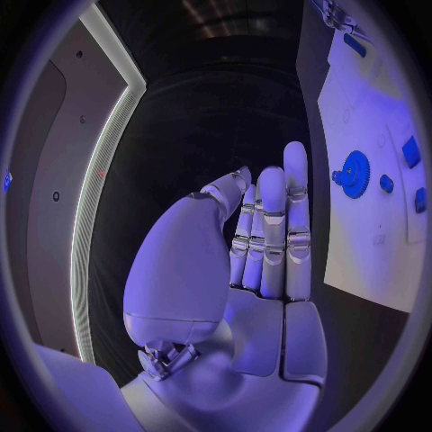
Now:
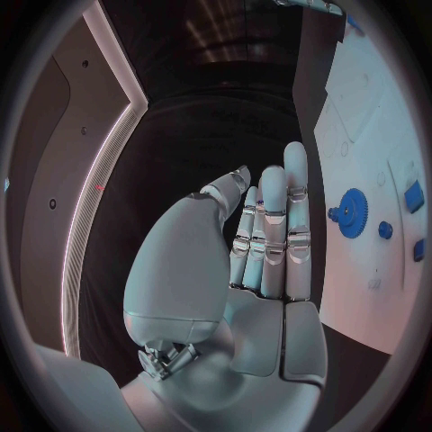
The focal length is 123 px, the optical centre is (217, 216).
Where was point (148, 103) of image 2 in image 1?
[146, 84]
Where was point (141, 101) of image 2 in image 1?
[139, 82]
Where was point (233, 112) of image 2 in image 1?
[235, 86]
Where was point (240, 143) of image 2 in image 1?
[243, 117]
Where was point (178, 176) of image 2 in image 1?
[181, 153]
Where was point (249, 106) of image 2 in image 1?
[251, 81]
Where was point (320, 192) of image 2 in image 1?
[324, 158]
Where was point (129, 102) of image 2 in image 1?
[126, 85]
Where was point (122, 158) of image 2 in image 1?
[123, 141]
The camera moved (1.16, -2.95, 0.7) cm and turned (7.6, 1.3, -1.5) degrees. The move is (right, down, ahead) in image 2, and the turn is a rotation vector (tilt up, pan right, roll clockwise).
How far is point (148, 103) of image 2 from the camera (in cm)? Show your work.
Match in image 1: (146, 84)
Lens distortion: too large to triangulate
Depth by eye ~ 122.8 cm
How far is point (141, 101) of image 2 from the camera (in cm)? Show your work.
Match in image 1: (139, 82)
Lens distortion: too large to triangulate
Depth by eye ~ 113.7 cm
